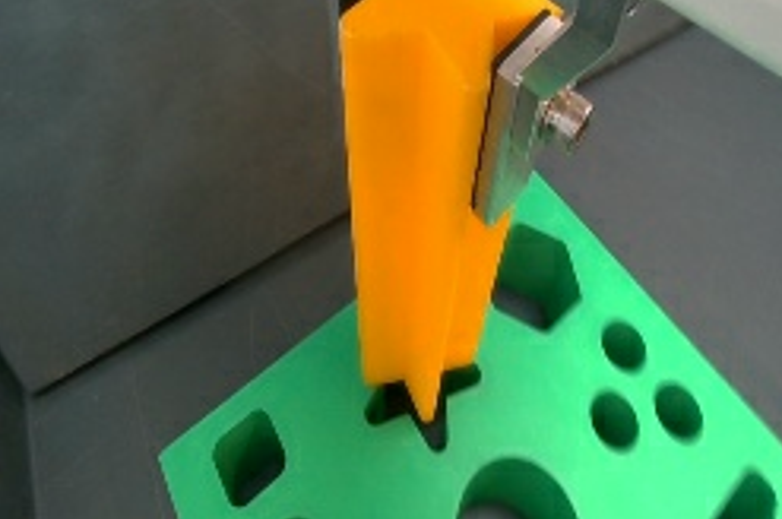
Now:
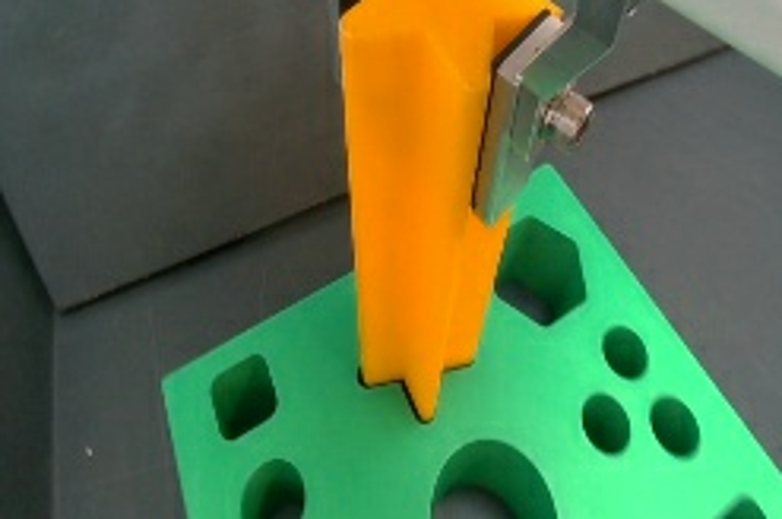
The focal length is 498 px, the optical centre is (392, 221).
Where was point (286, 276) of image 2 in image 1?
[274, 317]
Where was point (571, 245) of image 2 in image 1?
[560, 246]
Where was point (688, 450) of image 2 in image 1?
[693, 433]
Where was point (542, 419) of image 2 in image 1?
[554, 427]
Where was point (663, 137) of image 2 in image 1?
[628, 124]
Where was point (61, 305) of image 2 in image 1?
[33, 388]
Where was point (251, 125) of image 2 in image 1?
[225, 165]
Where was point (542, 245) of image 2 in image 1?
[531, 249]
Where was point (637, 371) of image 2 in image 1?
[637, 362]
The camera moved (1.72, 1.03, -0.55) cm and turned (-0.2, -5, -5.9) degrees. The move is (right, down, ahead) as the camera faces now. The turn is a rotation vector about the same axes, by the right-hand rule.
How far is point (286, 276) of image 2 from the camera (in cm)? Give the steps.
Same point in image 1: (274, 317)
Lens distortion: small, but non-square pixels can throw off triangulation
Depth by eye ≈ 31.7 cm
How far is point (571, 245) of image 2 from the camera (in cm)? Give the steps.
Same point in image 1: (560, 246)
Lens distortion: small
With the camera's turn undone = (560, 246) rotated by (0.2, 5, 5.9) degrees = (606, 265)
Disparity in x = 606 - 571 = 35 px
Pixels from centre = 606 - 392 = 214 px
Depth = (focal length * move right - pixels from centre * move ahead) / disparity = (498 * 1.72 - 214 * (-0.55)) / 35 = (856.56 - (-117.7)) / 35 = 974.26 / 35 = 27.8 cm
